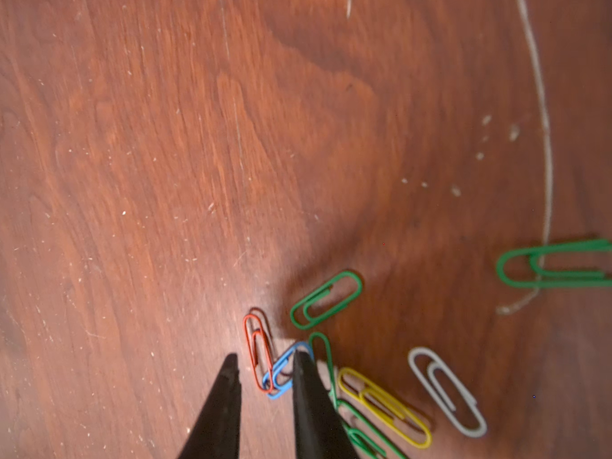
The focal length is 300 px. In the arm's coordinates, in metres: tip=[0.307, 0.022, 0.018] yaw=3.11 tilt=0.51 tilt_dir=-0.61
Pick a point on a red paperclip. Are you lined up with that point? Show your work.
Red paperclip: pixel (259, 349)
Going straight down, the gripper lands at: (284, 351)
Offset right in the picture ≈ -0.011 m
Offset up in the picture ≈ -0.003 m
Picture right, in the arm's axes = (cos(yaw), sin(yaw)) = (cos(3.11), sin(3.11)) = (-1.000, 0.032)
Picture up, in the arm's axes = (-sin(yaw), cos(yaw)) = (-0.032, -1.000)
Move = offset right × picture right + offset up × picture up = -0.011 × (-1.000, 0.032) + (-0.003) × (-0.032, -1.000) = (0.011, 0.003) m
Goal = tip + move = (0.307, 0.022) + (0.011, 0.003) = (0.318, 0.025) m
Length of the move = √(0.011² + 0.003²) = 0.011 m
Lined up (within 0.02 m)? 0.011 < 0.02, so yes
